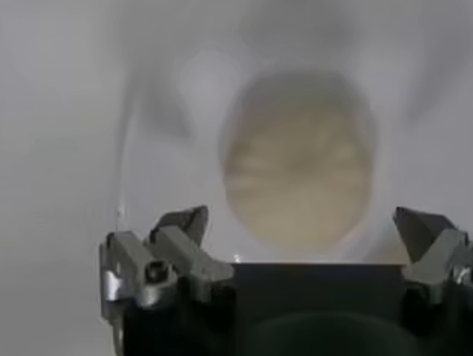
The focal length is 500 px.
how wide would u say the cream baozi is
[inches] Around 3.2 in
